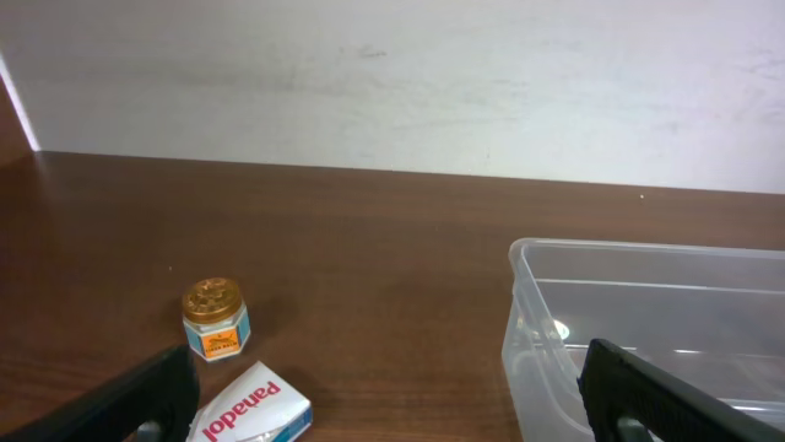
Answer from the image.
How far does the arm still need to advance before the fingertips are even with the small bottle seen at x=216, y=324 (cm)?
14.2 cm.
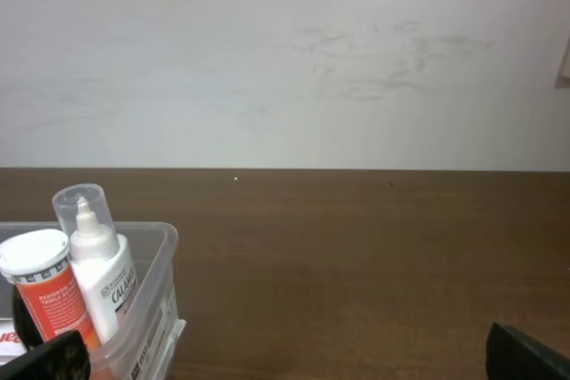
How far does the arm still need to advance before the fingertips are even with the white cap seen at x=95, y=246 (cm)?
12.2 cm.
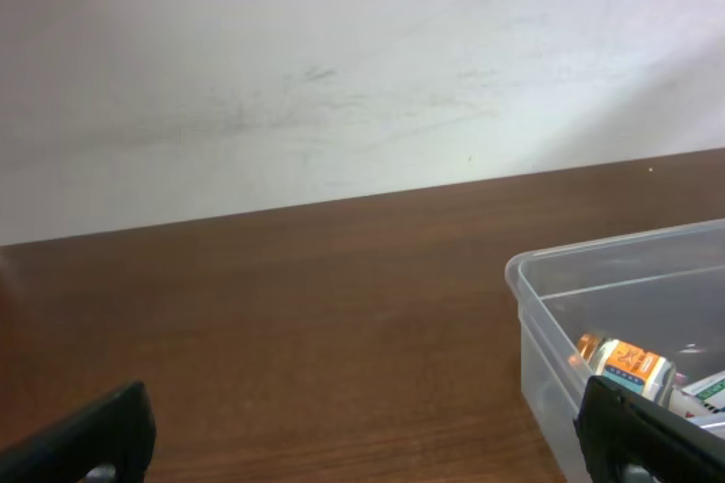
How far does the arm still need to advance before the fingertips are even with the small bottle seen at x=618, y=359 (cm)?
13.1 cm.
